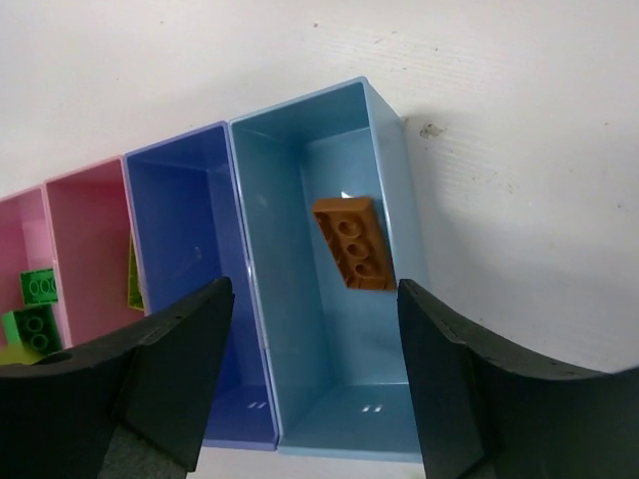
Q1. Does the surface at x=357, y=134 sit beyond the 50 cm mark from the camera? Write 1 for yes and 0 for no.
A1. 0

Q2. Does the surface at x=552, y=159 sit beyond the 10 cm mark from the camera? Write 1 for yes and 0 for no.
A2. 1

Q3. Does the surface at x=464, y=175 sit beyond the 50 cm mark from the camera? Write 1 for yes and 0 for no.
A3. 0

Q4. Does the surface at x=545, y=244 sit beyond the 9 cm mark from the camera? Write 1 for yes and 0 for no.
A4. 1

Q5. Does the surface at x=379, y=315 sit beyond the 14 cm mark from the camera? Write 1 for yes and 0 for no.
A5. 1

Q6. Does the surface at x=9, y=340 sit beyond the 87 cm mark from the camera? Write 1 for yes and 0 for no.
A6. 0

